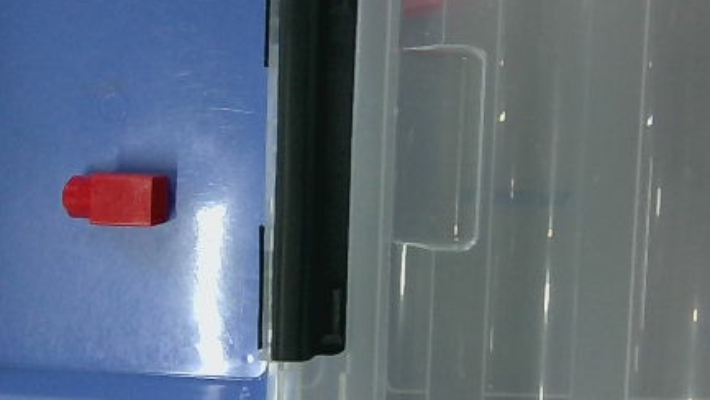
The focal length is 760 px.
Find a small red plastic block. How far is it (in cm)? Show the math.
Position in the image: (112, 199)
Opposite edges: (63, 200), (169, 200)
Apparent span = 169 − 63 = 106 px
Physical span ≈ 6.2 cm
Distance from the camera = focal length × physical span / apparent span = 760 × 6.2 / 106 = 44.5 cm
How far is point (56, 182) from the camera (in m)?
0.483
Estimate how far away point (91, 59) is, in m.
0.479
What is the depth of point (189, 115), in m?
0.482
